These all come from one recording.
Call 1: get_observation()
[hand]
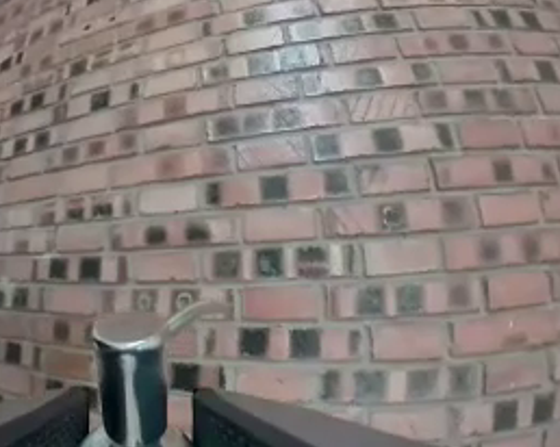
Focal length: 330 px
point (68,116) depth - 62 cm
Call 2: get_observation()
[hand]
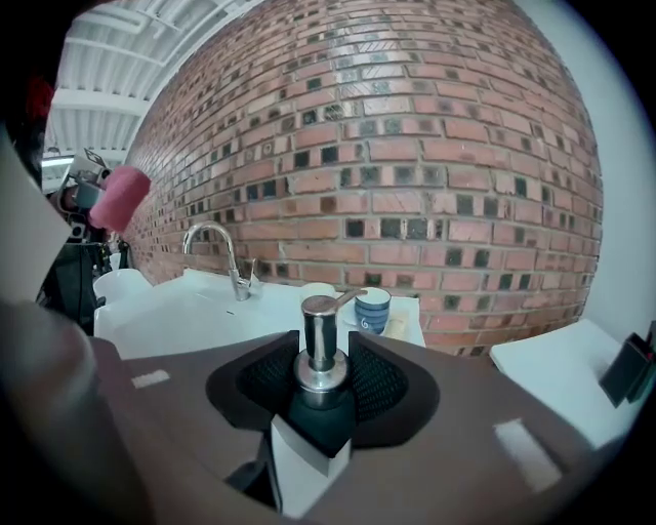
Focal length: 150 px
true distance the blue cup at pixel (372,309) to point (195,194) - 81 cm
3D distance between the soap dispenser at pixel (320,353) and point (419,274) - 35 cm
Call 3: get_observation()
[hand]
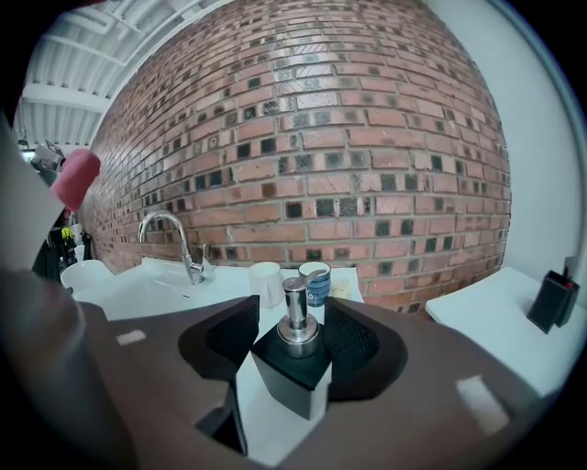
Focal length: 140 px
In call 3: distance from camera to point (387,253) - 35 cm
